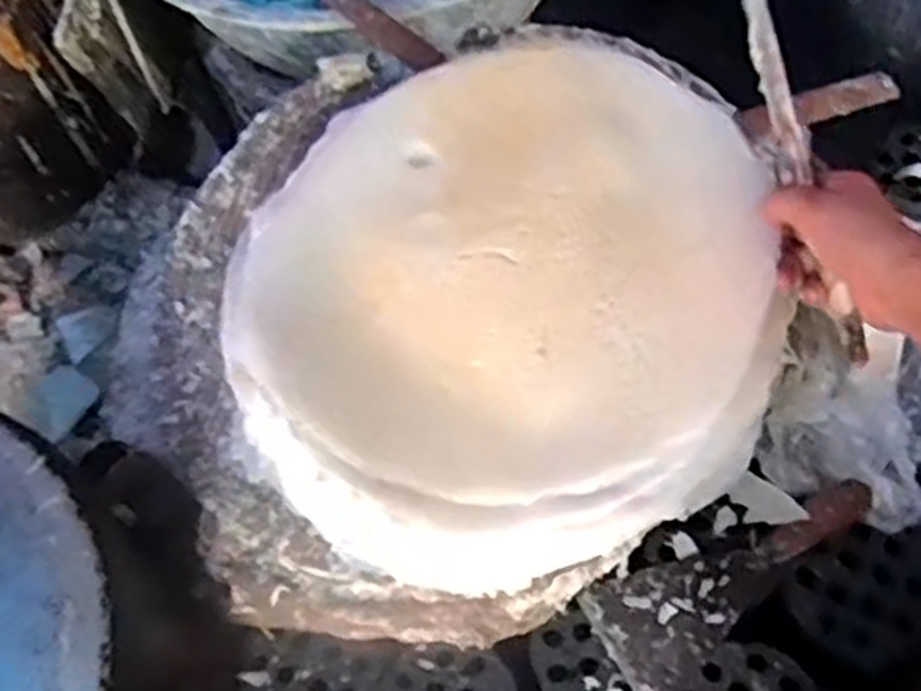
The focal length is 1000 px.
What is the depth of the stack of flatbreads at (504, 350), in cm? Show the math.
Endpoints: (220, 317), (792, 317)
True size ≈ 37.2 cm
Apparent size = 792 − 220 = 572 px
Depth = focal length × true size ÷ apparent size = 1000 × 37.2 ÷ 572 = 65.0 cm
